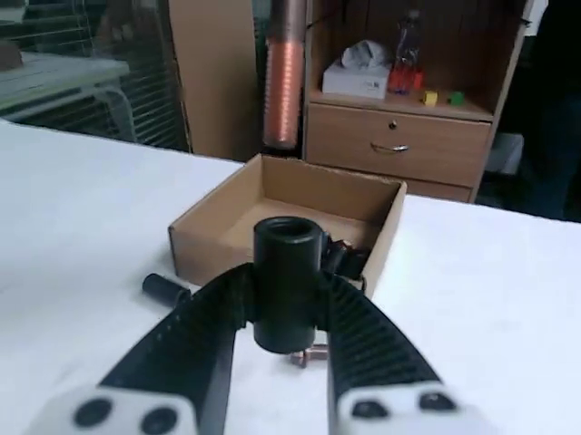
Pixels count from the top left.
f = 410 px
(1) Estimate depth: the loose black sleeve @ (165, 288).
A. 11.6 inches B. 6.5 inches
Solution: A.
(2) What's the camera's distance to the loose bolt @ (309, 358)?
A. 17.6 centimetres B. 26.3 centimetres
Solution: B.
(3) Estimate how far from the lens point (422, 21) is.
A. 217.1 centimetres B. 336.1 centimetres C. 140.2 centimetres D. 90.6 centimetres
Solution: C.
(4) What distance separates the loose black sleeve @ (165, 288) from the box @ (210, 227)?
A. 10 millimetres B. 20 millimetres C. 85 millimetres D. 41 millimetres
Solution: C.
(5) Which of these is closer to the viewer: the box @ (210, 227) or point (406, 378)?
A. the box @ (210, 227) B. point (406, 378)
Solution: B.
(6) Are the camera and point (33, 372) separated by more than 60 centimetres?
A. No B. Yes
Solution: A.
